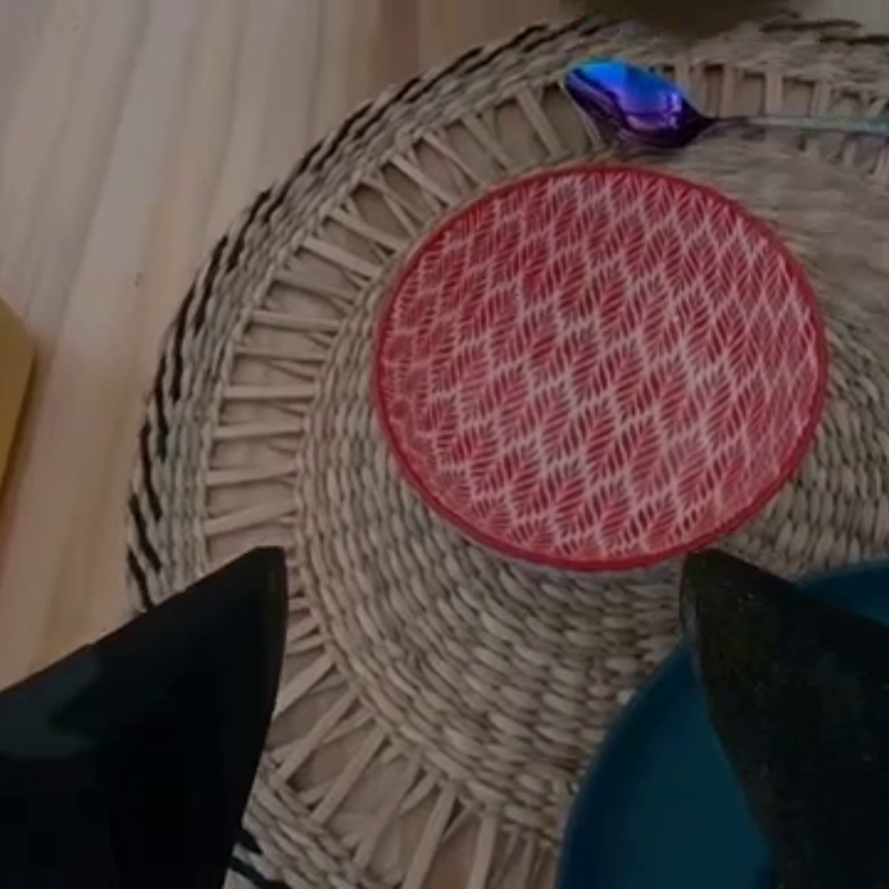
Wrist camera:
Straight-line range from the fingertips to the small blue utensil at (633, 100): 24.2 cm.
